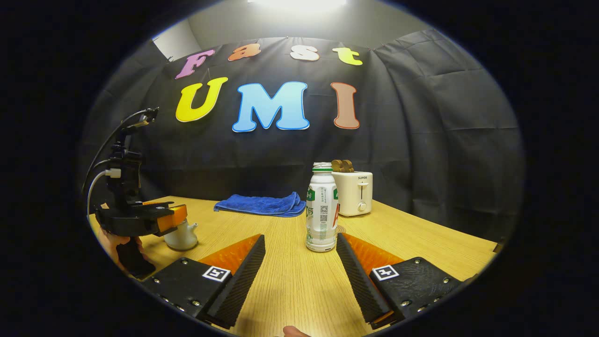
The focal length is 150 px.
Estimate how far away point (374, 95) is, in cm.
68.8
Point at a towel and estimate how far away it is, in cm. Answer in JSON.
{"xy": [259, 206], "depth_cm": 52.9}
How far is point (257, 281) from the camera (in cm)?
17.0
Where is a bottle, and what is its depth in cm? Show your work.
Position in the image: (321, 208)
Opposite edges: (306, 205), (339, 208)
Apparent size = √((339 − 306)² + (208 − 205)²) = 33 px
Actual size ≈ 6.1 cm
Depth = focal length × actual size / apparent size = 150 × 6.1 / 33 = 27.7 cm
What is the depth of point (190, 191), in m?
0.644
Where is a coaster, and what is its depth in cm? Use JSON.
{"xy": [340, 229], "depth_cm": 37.5}
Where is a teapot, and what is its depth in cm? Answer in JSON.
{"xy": [181, 236], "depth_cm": 20.1}
